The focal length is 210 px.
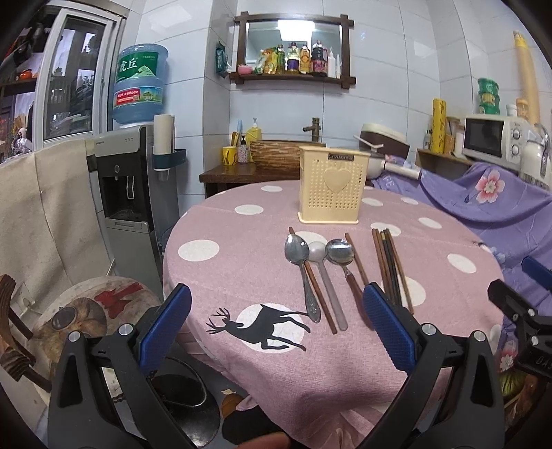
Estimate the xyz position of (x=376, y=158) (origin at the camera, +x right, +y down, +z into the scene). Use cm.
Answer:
(44.4, -28.7, 83.7)

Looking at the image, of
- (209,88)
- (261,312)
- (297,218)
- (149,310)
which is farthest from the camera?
(209,88)

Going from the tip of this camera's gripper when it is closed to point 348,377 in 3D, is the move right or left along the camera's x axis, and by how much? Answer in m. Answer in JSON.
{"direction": "right", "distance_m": 0.063}

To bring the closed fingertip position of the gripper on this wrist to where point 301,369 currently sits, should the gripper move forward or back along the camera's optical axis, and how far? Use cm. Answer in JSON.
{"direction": "forward", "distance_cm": 2.3}

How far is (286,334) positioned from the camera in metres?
0.19

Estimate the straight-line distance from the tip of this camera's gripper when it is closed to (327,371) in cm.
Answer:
10.7

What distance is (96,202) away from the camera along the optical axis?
74.9cm

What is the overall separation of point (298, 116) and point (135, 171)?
0.97 meters

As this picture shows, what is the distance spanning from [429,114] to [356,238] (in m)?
1.39

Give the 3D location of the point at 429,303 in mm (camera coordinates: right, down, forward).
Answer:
(203, 106, 211)

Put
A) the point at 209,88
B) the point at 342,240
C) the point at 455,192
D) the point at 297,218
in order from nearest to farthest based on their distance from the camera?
the point at 342,240 → the point at 297,218 → the point at 455,192 → the point at 209,88

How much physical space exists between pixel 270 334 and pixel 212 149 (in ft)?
3.40

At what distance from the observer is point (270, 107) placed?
46.63 inches

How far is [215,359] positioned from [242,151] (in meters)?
1.13

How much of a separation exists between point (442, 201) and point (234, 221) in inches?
32.77

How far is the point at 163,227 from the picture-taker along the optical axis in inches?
36.21

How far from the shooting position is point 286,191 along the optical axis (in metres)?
0.67

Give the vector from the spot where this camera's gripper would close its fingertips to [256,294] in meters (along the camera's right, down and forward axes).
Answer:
(-0.023, 0.051, 0.116)

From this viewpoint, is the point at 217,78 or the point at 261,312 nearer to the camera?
the point at 261,312

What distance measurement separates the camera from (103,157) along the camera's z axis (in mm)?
681

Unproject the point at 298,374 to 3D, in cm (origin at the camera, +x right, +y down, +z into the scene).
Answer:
(1.9, 13.0, 14.8)

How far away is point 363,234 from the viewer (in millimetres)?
399

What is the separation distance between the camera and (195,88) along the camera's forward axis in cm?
81.1

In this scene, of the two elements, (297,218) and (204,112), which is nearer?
(297,218)

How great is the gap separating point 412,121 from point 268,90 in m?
0.98

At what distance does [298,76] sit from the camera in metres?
1.02

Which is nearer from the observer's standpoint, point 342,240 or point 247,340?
point 247,340
